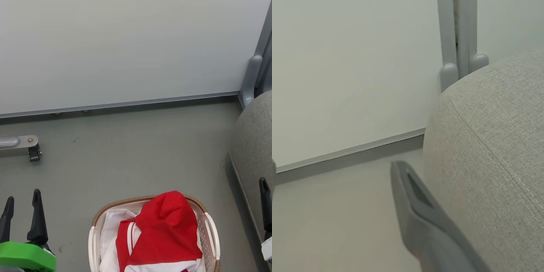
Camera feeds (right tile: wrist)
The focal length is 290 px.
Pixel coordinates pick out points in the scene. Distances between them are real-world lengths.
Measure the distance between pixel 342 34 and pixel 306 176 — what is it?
1.433 ft

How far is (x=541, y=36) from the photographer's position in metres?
0.74

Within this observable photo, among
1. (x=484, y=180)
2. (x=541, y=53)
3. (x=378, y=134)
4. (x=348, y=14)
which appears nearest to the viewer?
(x=484, y=180)

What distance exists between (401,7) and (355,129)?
28.9cm

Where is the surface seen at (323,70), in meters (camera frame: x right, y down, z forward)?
(-0.189, -0.152, 0.660)

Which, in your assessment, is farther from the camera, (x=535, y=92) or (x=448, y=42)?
(x=448, y=42)

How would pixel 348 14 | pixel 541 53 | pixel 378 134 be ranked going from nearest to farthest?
pixel 541 53, pixel 348 14, pixel 378 134

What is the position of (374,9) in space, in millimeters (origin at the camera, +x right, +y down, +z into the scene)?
(-70, -259, 631)

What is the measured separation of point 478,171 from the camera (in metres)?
0.35

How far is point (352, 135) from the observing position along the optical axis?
759 mm

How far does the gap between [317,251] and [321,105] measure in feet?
1.16

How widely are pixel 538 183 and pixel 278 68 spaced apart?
562 mm

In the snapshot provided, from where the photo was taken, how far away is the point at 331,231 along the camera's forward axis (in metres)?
0.68

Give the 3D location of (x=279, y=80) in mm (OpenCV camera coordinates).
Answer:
(-291, -134, 644)

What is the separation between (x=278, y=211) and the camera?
0.76 metres

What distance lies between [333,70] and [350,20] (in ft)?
0.36

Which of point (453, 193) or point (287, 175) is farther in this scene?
point (287, 175)

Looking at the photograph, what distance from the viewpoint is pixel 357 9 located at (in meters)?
0.62

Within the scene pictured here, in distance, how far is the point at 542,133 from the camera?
0.33 meters

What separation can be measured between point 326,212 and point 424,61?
0.44 metres

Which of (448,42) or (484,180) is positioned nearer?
(484,180)

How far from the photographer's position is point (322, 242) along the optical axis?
65.7 cm

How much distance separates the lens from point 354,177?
81.8 centimetres
